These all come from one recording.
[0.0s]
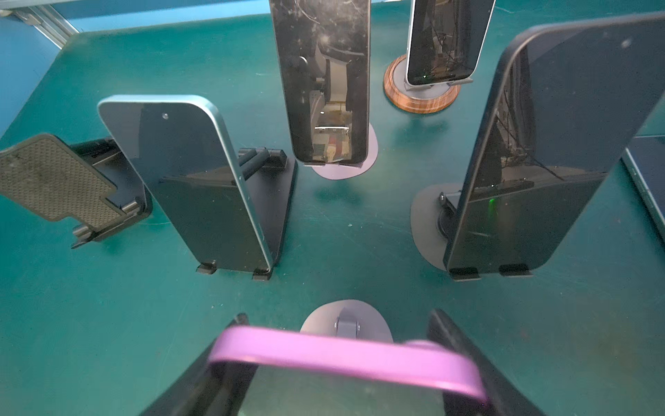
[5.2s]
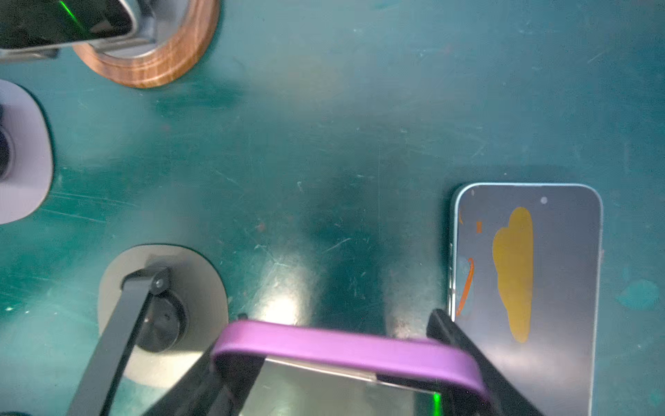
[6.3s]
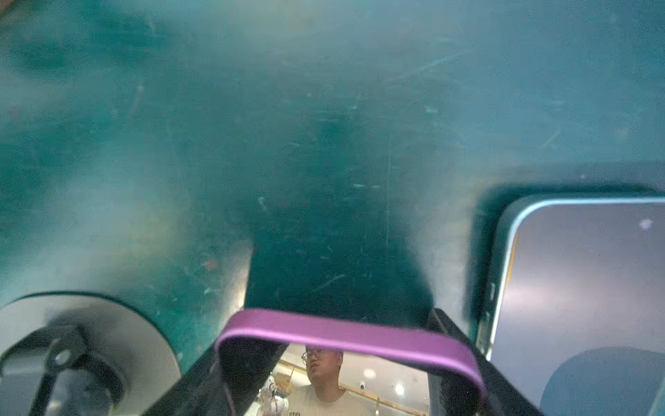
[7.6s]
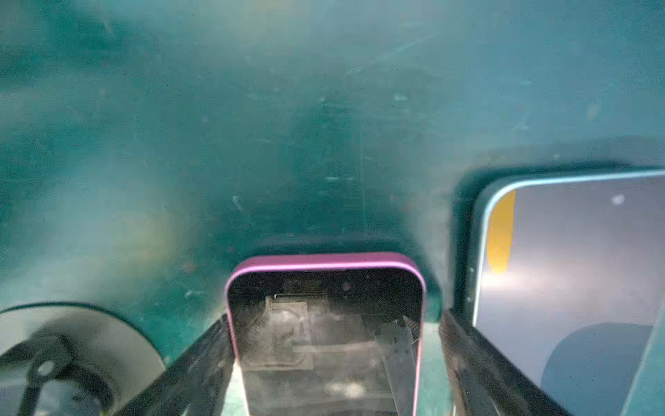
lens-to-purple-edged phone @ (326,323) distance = 0.085 m
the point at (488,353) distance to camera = 0.071 m
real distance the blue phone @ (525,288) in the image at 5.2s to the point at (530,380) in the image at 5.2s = 0.046 m
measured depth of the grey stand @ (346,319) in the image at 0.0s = 0.200 m
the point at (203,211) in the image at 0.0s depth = 0.166 m
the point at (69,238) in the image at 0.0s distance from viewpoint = 0.267 m
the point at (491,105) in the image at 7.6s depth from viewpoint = 0.076 m
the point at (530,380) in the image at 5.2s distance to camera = 0.123 m
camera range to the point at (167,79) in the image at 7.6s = 0.072 m
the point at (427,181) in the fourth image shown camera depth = 0.082 m
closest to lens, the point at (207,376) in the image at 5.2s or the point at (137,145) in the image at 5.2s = the point at (207,376) in the image at 5.2s
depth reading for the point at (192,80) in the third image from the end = 0.136 m
